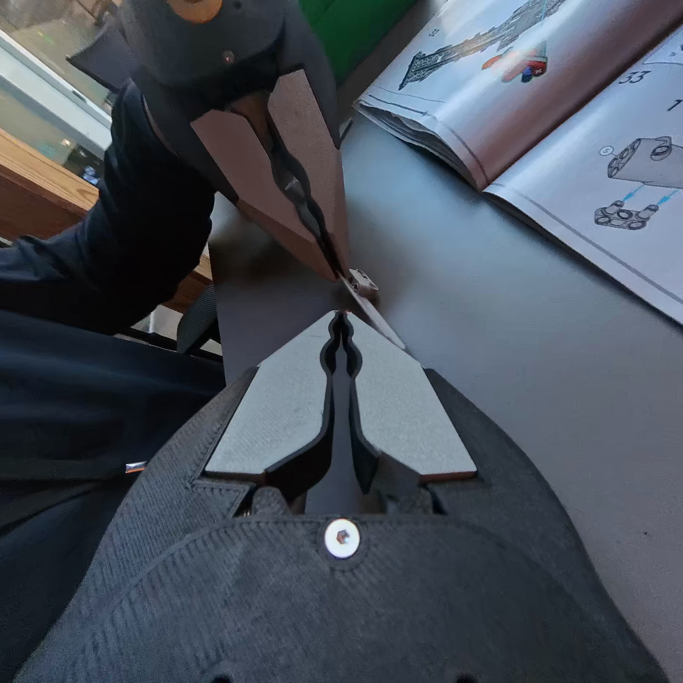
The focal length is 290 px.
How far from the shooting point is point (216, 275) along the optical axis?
314 mm

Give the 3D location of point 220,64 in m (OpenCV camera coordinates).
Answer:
(-0.057, -0.131, 0.135)

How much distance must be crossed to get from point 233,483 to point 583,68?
220 mm

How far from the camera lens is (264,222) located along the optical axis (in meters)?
0.15

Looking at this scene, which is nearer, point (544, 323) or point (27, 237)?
point (544, 323)

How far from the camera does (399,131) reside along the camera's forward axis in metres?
0.21

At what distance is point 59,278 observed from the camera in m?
0.32

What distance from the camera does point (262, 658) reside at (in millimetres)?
38

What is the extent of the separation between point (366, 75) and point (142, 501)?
36.8 centimetres

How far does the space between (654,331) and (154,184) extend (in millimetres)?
334

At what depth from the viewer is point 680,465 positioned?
0.285 ft

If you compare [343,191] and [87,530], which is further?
[87,530]

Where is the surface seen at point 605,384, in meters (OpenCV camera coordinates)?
(0.095, 0.015, 0.103)

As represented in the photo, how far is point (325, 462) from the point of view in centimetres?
7.6

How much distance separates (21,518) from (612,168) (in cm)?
39.8

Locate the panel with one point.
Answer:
(369, 314)

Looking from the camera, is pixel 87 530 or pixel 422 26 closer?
pixel 87 530

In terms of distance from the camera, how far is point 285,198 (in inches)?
5.80
